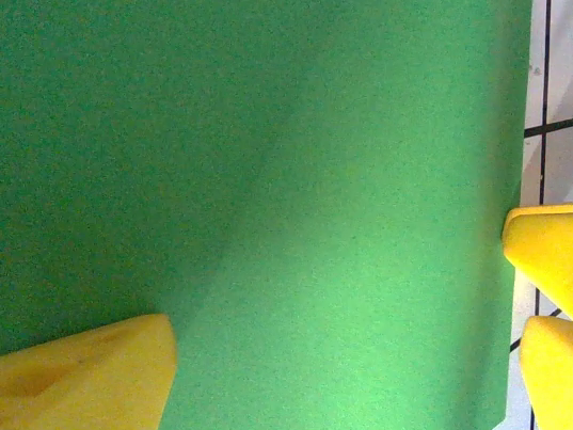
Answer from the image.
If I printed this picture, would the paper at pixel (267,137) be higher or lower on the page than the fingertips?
higher
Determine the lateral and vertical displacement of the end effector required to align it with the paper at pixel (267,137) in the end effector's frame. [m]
0.019 meters left, then 0.036 meters up
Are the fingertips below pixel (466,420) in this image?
no
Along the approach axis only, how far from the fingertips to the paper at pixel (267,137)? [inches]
approx. 1.1 inches
